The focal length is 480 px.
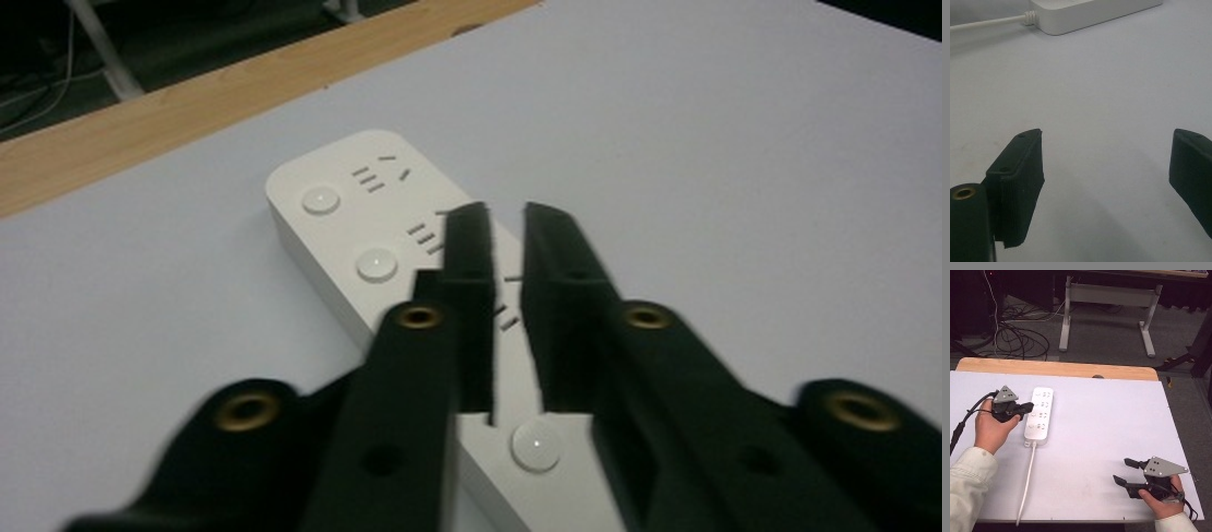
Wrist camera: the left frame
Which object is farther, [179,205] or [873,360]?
[179,205]

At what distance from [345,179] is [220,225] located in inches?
2.85

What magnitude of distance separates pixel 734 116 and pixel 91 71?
6.026 feet

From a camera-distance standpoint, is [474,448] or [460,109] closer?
[474,448]

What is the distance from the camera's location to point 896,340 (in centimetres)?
20.4

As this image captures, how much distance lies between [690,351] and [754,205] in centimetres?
22.5

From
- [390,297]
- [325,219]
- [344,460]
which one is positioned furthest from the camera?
[325,219]

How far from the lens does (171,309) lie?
199mm

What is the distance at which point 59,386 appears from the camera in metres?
0.177

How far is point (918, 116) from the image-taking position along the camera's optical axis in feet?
1.014

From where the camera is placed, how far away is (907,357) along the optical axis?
0.198 meters

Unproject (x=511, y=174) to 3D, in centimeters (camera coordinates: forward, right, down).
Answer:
(26.2, 2.4, -5.0)

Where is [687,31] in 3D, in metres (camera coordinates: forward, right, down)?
(0.374, 0.171, -0.183)

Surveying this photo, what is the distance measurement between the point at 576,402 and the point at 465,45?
0.327 metres

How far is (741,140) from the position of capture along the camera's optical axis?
28.8 cm

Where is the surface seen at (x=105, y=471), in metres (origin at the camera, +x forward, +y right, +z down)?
(0.160, -0.122, 0.069)

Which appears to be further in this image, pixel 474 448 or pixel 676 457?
pixel 474 448

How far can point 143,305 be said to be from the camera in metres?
0.200

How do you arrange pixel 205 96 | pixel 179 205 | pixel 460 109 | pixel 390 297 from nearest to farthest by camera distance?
1. pixel 390 297
2. pixel 179 205
3. pixel 460 109
4. pixel 205 96

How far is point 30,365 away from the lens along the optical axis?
0.182 metres

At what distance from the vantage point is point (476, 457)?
0.447 ft

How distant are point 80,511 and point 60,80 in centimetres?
178.8

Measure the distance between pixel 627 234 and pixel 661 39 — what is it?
0.707 feet
